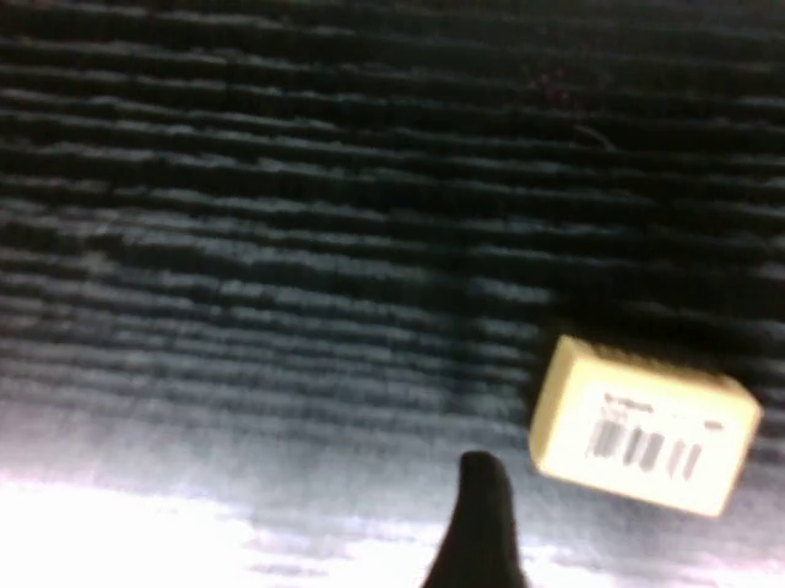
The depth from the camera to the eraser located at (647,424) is 13.3 centimeters.
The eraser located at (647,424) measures 2.5 centimeters across.
